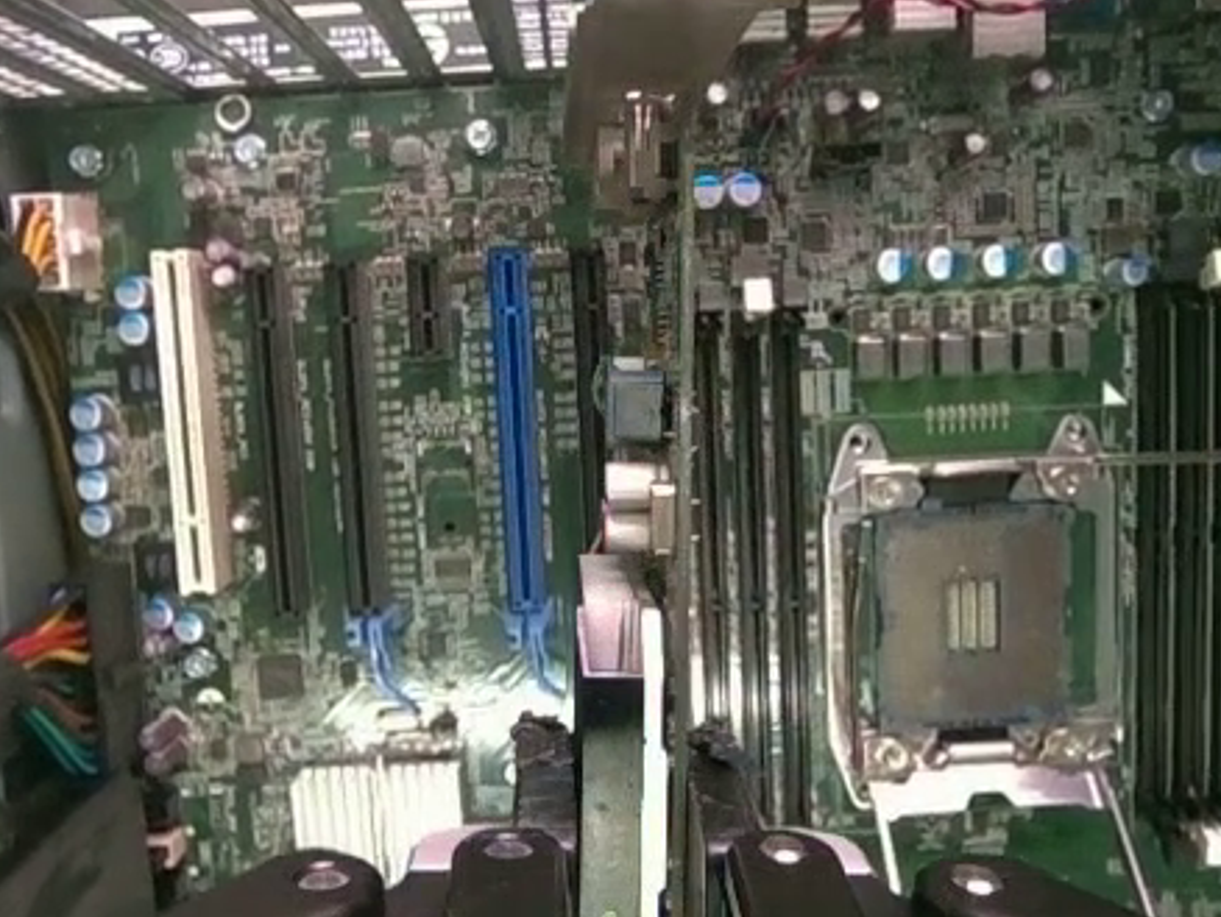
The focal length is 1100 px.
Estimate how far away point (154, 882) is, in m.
0.29
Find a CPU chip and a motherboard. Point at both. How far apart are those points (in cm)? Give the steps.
CPU chip: pixel (971, 578), depth ~ 28.5 cm
Motherboard: pixel (951, 327), depth ~ 27.9 cm
Difference across the image ~ 6.5 cm
Depth difference = 28.5 - 27.9 = 0.6 cm
Distance = sqrt(difference across the image**2 + depth difference**2) = sqrt(6.5**2 + 0.6**2) = 6.5 cm
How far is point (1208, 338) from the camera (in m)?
0.28
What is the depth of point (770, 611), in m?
0.29
